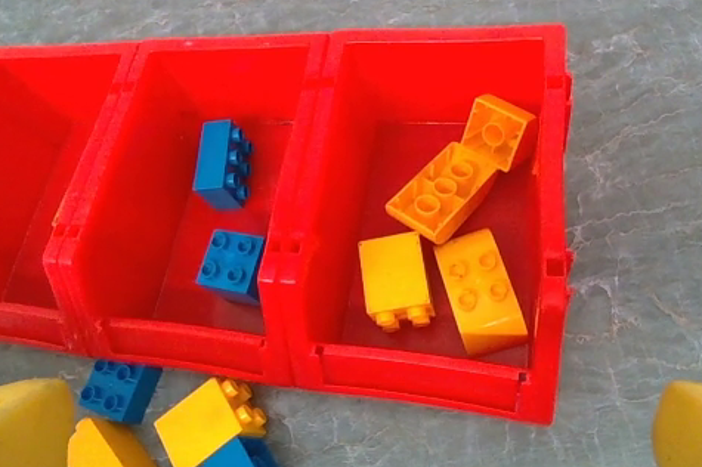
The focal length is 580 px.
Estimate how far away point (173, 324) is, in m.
0.30
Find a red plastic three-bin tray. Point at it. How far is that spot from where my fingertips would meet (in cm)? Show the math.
Where the fingertips would meet: pixel (365, 409), depth ≈ 9.3 cm
Red plastic three-bin tray: pixel (107, 225), depth ≈ 31.0 cm
Ahead = object depth − fingertip depth = 31.0 − 9.3 = 21.7 cm
Right of the fingertips ≈ -13.8 cm
Down from the fingertips ≈ -1.7 cm
Straight-line distance = √(ahead² + right² + down²) = √(21.7² + (-13.8)² + (-1.7)²) = 25.8 cm
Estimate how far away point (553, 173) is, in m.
0.25
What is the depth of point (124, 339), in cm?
30.5
